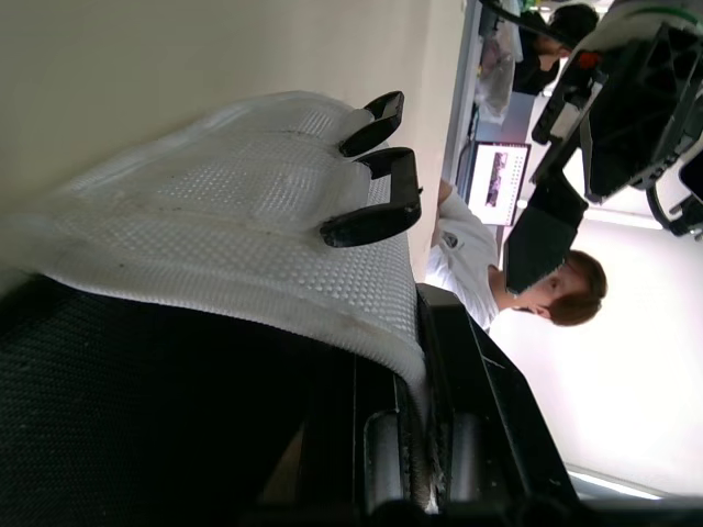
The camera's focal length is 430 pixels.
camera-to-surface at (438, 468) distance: 61 mm
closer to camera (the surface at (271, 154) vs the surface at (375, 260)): the surface at (375, 260)
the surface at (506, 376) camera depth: 64 mm
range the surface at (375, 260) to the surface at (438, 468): 33 mm
